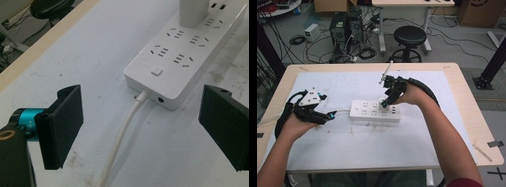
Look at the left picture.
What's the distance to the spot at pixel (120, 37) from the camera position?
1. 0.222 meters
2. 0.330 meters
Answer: 2. 0.330 meters
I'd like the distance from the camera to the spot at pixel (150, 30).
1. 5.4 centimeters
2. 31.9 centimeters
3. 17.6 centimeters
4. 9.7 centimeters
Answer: 2. 31.9 centimeters
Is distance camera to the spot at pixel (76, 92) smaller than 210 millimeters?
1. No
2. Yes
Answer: 2. Yes
